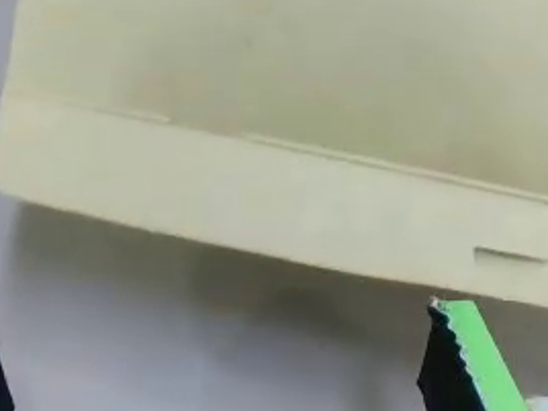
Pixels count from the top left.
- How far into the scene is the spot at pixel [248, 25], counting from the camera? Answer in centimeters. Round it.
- It's roughly 15 cm from the lens.
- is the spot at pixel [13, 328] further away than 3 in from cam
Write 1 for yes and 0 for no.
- 1
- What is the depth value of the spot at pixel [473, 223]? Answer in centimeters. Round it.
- It's 15 cm away.
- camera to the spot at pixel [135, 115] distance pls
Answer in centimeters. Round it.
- It's roughly 15 cm from the lens.
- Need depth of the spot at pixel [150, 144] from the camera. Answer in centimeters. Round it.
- About 15 cm from the camera.
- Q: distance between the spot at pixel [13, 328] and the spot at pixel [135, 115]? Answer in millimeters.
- It comes to 81 mm.
